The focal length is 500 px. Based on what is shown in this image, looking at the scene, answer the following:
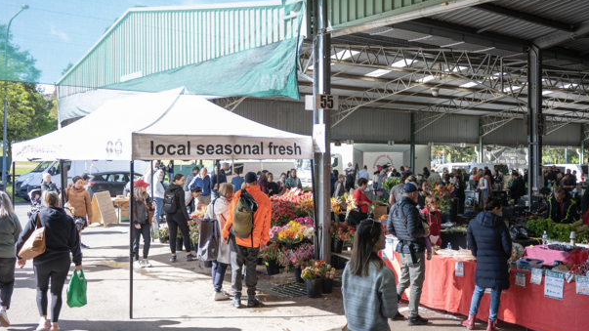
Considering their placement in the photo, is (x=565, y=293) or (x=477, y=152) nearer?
(x=565, y=293)

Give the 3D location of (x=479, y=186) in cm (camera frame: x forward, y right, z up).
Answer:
(1765, 660, -77)

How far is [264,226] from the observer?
22.3 feet

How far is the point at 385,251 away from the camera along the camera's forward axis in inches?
293

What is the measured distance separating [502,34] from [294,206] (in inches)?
364

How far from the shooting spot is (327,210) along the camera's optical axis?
27.8 feet

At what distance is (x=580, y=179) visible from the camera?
27.7 meters

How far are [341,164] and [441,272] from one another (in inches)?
826

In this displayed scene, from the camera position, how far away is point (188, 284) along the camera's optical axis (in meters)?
8.17

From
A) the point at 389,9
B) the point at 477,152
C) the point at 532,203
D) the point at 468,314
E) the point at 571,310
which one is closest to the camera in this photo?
the point at 571,310

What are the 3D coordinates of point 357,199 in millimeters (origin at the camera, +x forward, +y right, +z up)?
(11114, 1391, -757)

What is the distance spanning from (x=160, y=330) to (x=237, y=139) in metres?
2.57

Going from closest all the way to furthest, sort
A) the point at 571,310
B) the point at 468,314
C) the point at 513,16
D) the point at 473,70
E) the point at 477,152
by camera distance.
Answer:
the point at 571,310, the point at 468,314, the point at 513,16, the point at 473,70, the point at 477,152

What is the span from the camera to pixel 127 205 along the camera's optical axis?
16.0 metres

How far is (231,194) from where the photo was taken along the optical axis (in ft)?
23.9

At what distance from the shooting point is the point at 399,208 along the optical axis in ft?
20.1

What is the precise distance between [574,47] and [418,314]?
45.3 feet

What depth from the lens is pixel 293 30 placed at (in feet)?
27.7

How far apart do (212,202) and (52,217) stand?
9.35ft

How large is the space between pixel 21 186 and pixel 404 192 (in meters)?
21.2

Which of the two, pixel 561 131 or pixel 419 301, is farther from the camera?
pixel 561 131

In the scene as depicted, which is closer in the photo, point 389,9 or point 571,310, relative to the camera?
point 571,310

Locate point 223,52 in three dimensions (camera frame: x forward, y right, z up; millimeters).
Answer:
(8605, -1209, 1931)
